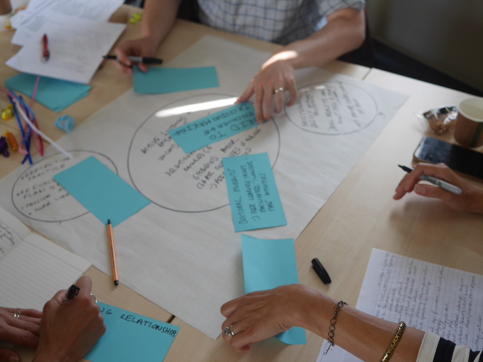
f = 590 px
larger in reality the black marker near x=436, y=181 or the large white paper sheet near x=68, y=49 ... The large white paper sheet
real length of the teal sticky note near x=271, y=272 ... 8.1 inches
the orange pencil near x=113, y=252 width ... 0.4 inches
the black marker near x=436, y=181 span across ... 0.5 inches
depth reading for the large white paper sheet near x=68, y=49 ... 61.5 inches
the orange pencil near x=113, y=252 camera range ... 43.5 inches
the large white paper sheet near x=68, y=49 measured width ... 8.1 inches
